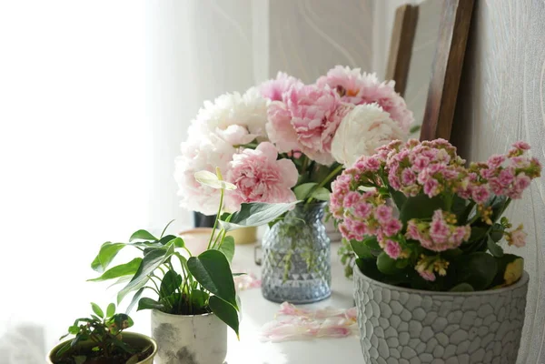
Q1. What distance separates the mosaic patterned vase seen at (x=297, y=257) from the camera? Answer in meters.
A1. 1.37 m

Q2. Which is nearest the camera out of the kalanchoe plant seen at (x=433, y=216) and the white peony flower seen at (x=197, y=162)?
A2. the kalanchoe plant

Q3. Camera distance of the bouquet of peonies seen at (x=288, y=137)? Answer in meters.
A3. 1.29 m

